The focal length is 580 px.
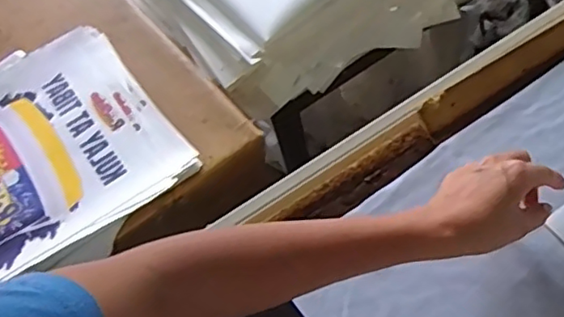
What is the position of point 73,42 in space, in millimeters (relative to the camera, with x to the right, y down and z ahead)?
(-315, -174, 916)

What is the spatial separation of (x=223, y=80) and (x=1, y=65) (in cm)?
34.3

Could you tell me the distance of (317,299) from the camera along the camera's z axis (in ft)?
1.681

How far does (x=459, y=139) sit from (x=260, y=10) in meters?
0.402

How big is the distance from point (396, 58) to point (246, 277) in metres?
1.117

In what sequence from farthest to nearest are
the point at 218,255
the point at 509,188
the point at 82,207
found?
the point at 82,207
the point at 509,188
the point at 218,255

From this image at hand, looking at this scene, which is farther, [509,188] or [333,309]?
[333,309]

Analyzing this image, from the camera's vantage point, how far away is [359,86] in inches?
56.68

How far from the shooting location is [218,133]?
82.5 cm

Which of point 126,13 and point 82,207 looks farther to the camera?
point 126,13

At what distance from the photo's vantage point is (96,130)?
0.831 m

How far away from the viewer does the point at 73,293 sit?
0.992 feet

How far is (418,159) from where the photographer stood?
56.7 centimetres

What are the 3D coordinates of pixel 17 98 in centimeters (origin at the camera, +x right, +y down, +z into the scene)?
(-38.6, -8.6, 88.3)

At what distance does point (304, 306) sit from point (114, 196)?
14.18 inches

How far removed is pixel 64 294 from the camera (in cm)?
29.7

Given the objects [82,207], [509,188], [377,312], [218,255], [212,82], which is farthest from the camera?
[212,82]

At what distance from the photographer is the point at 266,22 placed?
2.758 feet

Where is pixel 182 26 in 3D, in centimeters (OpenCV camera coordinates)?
(-14.9, -19.7, 90.5)

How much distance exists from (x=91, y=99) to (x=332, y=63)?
0.351m

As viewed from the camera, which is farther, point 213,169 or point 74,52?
point 74,52

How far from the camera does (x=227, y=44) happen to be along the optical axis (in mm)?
876

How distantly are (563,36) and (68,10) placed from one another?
787 millimetres
